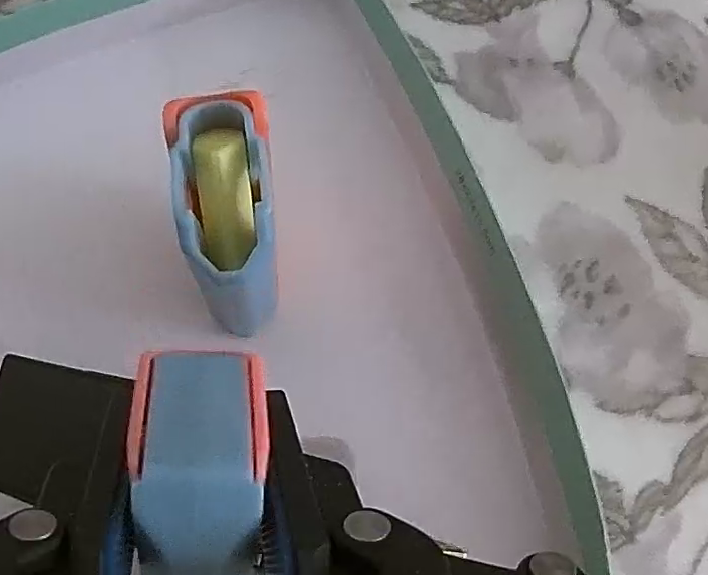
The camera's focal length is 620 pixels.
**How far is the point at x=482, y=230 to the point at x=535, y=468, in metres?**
About 0.073 m.

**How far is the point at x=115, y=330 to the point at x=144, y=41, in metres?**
About 0.108 m.

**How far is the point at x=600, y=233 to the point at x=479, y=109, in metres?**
About 0.061 m.

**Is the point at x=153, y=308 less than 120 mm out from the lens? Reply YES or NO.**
NO

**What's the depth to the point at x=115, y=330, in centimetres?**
Roughly 17.6 cm.

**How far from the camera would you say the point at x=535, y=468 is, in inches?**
Its depth is about 7.0 in.

